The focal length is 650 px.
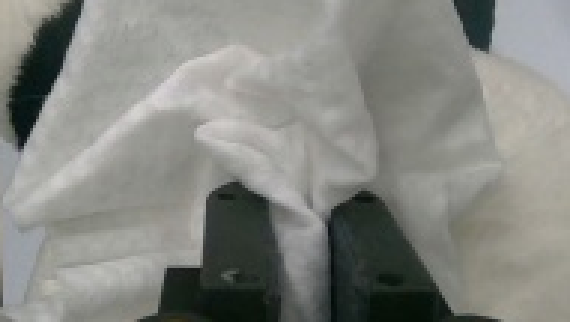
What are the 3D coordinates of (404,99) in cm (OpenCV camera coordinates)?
(1.8, -0.9, 10.4)

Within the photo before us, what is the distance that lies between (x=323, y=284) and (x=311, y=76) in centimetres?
2.9

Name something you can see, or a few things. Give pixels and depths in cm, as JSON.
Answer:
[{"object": "white wipe", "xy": [261, 81], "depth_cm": 9.5}]

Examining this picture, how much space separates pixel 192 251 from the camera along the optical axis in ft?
0.359

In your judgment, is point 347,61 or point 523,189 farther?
point 523,189

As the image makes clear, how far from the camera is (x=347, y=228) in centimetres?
9.0

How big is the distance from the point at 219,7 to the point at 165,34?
1.2 cm

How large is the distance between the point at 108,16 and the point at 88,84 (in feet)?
0.041

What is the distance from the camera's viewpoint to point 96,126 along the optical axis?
0.112 metres

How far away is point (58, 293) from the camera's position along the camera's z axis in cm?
10.6

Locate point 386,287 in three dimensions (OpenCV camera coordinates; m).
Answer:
(0.011, 0.014, 0.074)

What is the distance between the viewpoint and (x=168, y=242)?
11.2 centimetres

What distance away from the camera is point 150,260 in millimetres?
109

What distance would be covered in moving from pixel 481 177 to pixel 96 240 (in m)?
0.067

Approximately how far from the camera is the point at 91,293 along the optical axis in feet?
0.341

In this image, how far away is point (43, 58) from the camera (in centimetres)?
15.0

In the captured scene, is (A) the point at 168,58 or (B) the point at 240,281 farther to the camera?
(A) the point at 168,58
